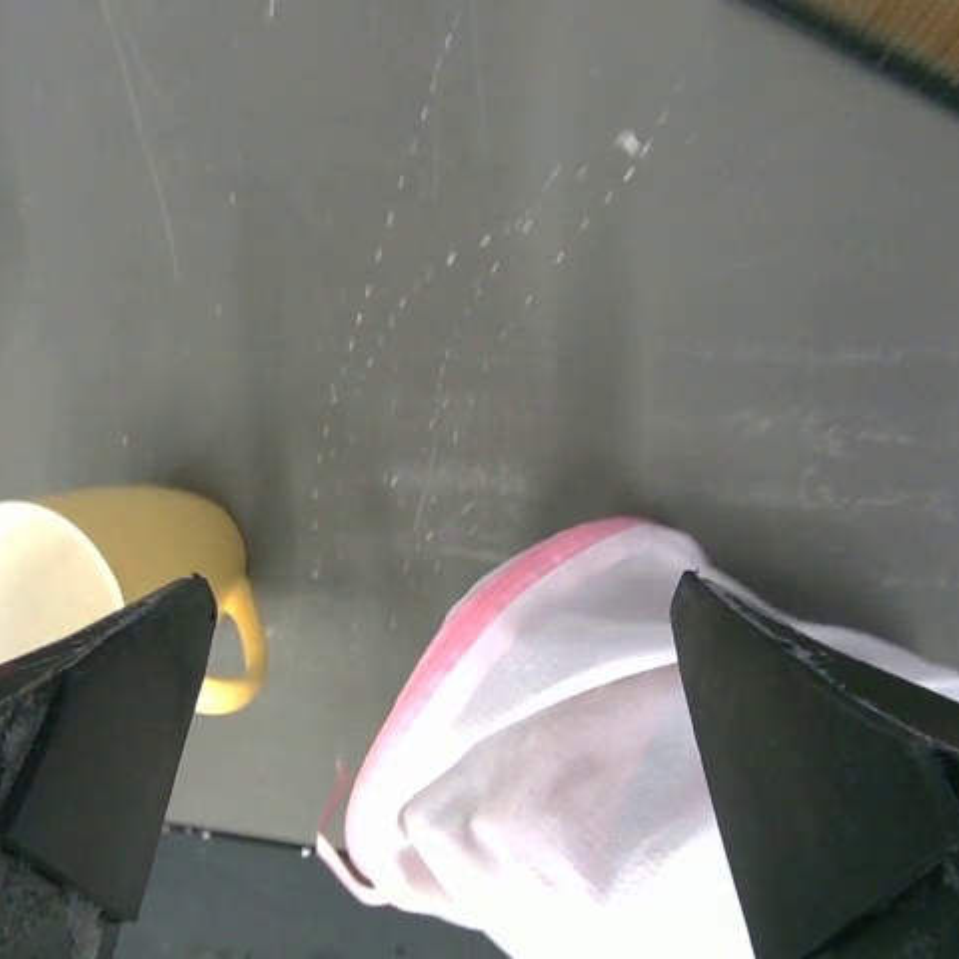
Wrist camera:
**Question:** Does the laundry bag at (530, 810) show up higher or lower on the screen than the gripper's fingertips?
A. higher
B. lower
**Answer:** B

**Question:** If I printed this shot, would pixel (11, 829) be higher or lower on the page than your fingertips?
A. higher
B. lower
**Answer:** B

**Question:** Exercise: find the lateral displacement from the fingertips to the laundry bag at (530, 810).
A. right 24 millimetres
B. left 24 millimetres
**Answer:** A

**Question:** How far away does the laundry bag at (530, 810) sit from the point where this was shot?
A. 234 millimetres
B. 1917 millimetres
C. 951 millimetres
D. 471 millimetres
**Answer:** A

